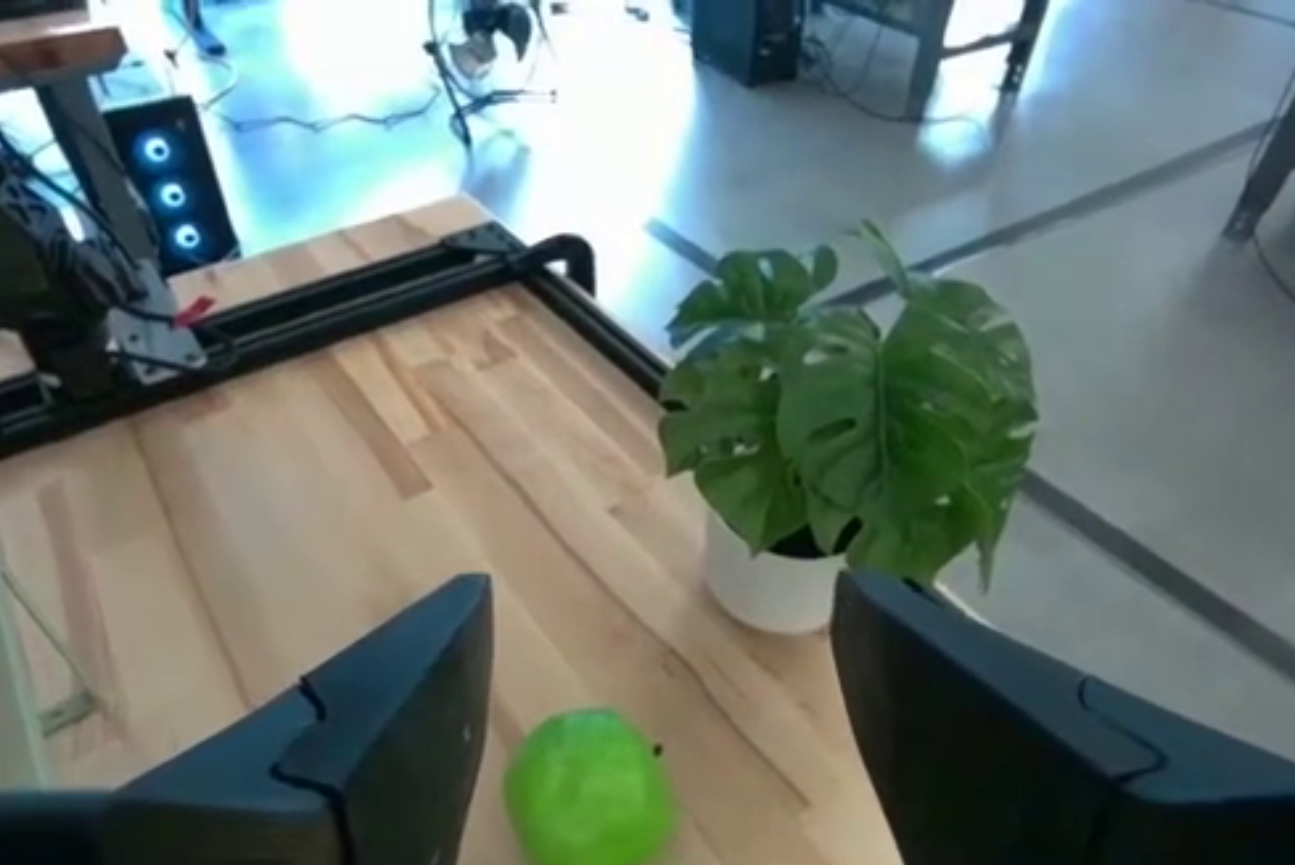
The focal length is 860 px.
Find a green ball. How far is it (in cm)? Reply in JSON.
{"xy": [590, 797], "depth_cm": 36.9}
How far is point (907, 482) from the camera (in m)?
0.344
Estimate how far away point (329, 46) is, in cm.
393.5
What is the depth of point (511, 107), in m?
3.382
